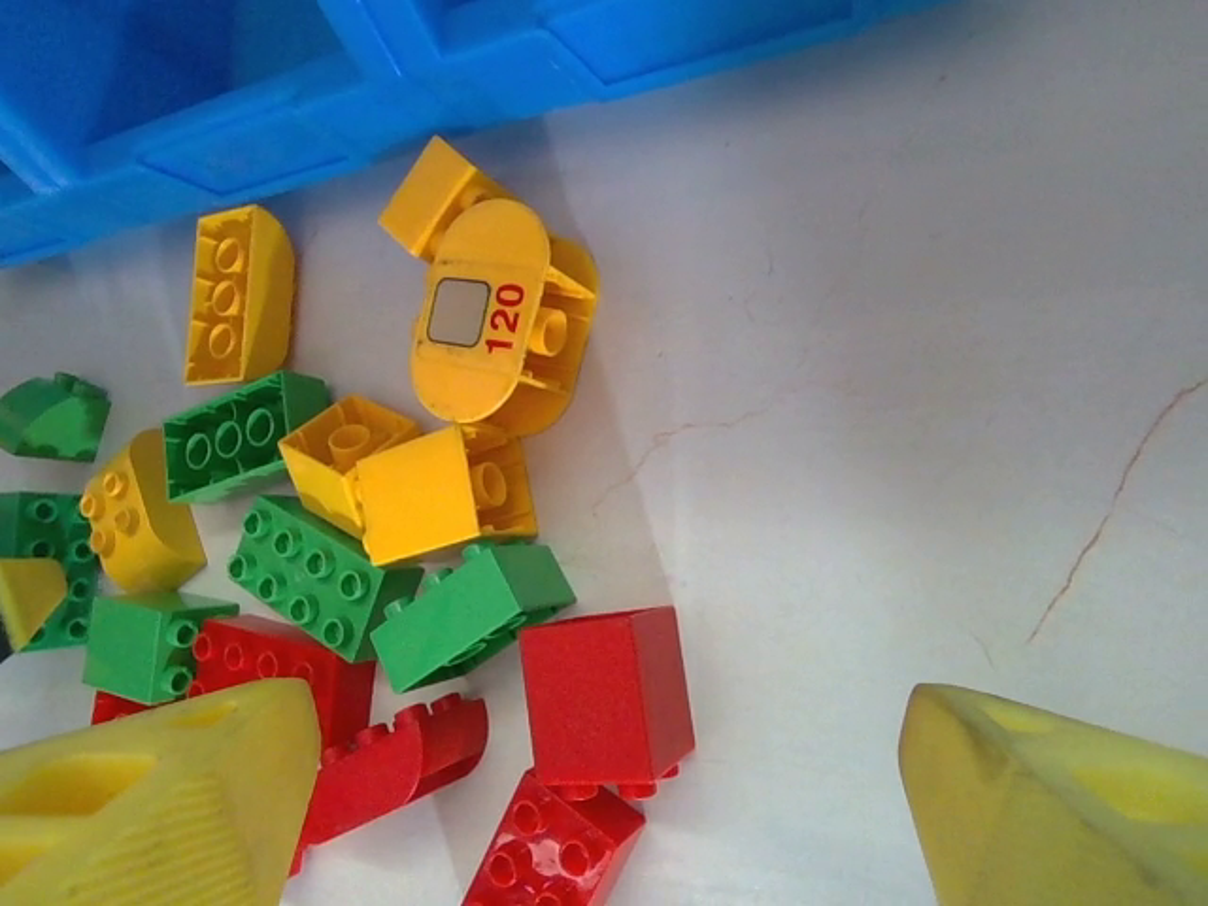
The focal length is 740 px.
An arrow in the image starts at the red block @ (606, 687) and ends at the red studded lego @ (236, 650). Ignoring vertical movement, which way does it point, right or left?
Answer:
left
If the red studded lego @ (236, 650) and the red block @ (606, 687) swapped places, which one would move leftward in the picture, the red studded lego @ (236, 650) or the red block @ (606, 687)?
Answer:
the red block
